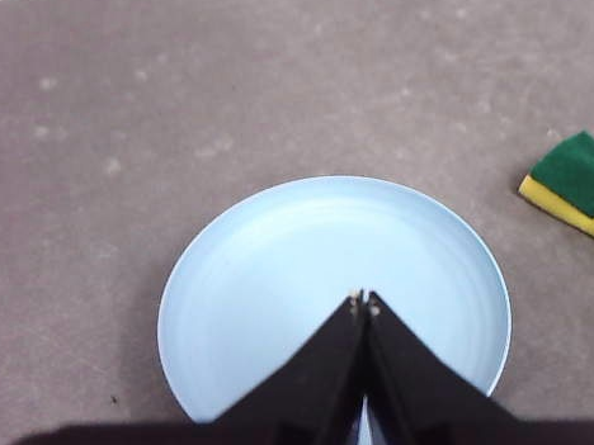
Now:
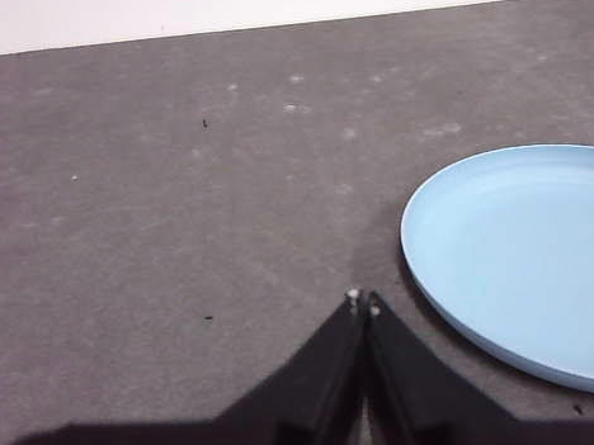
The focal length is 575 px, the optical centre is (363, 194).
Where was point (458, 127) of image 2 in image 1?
[231, 141]
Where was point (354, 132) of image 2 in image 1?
[118, 162]
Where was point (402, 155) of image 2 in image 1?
[172, 190]
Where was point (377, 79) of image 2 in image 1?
[143, 75]
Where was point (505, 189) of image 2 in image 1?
[271, 232]
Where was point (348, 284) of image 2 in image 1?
[116, 383]
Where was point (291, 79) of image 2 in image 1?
[41, 85]
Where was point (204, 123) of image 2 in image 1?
out of view
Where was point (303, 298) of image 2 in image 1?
[68, 413]
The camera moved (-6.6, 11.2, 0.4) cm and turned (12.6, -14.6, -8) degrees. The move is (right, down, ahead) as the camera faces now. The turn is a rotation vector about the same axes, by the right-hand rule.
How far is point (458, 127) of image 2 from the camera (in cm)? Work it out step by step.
In image 1: (231, 141)
Lens distortion: small
Without the rotation = (231, 141) rotated by (-12.6, 14.6, 8) degrees = (379, 261)
Parallax in y = 261 − 127 = 134 px
Pixels from centre = 261 − 194 = 67 px
Depth = (focal length × move down − pixels from centre × move ahead) ÷ parallax = (575 × 11.2 − 67 × 0.4) ÷ 134 = (6440 − 26.8) ÷ 134 = 6413.2 ÷ 134 = 47.9 cm
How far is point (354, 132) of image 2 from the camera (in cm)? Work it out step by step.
In image 1: (118, 162)
Lens distortion: small
Without the rotation = (118, 162) rotated by (-12.6, 14.6, 8) degrees = (274, 265)
Parallax in y = 265 − 132 = 133 px
Pixels from centre = 265 − 194 = 71 px
Depth = (focal length × move down − pixels from centre × move ahead) ÷ parallax = (575 × 11.2 − 71 × 0.4) ÷ 133 = (6440 − 28.4) ÷ 133 = 6411.6 ÷ 133 = 48.2 cm
